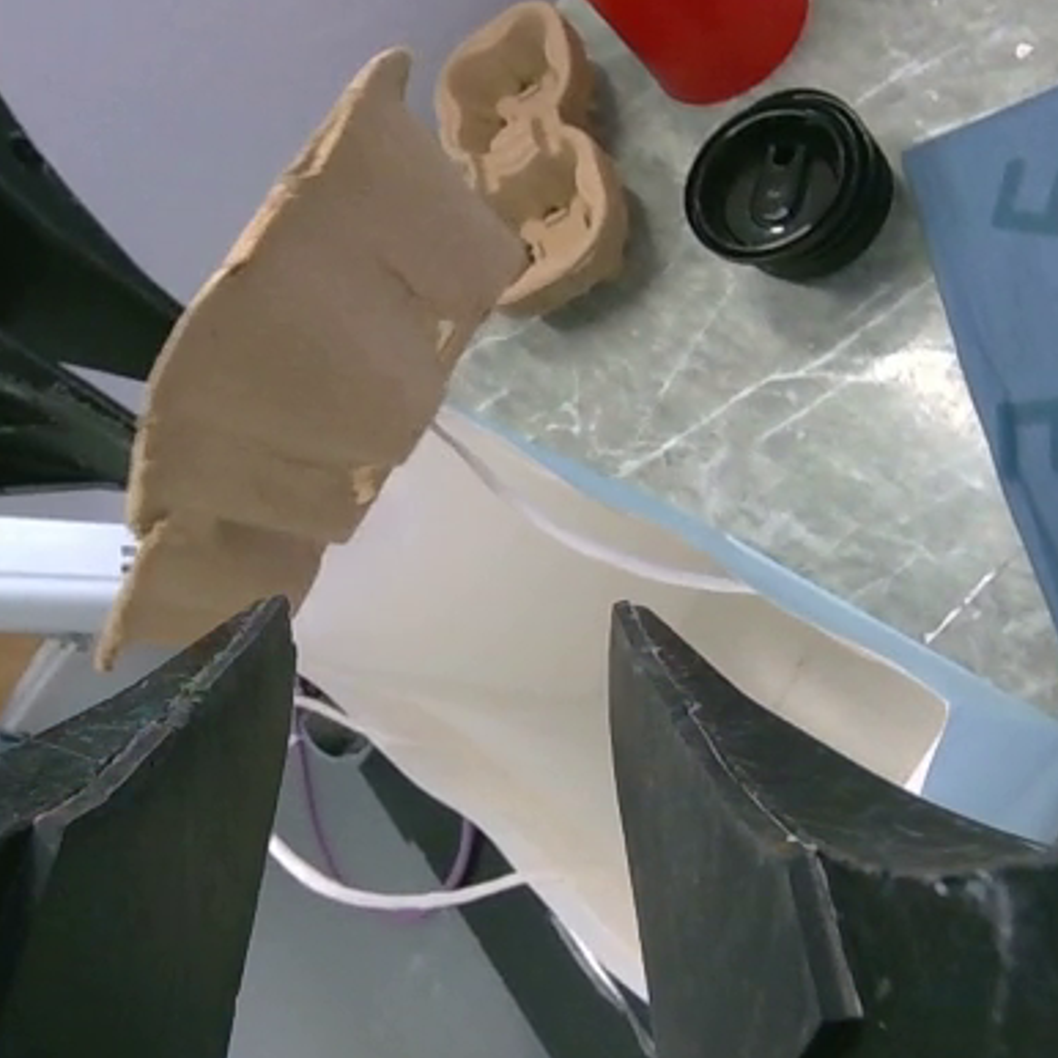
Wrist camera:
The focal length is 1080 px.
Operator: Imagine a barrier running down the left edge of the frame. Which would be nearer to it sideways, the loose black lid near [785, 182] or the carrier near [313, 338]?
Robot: the carrier
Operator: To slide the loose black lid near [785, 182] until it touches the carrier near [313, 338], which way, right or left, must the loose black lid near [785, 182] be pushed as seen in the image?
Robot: left
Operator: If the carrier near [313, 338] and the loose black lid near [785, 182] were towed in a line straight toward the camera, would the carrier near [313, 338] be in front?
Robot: yes
